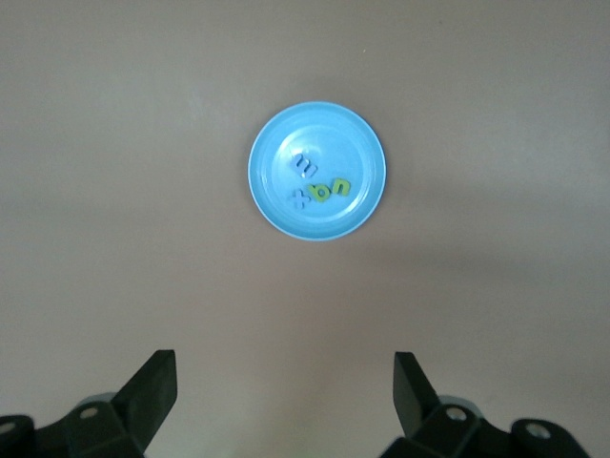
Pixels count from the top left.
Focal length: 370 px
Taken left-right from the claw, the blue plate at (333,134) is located 5 cm right.
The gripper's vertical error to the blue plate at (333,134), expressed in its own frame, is 17 cm up.
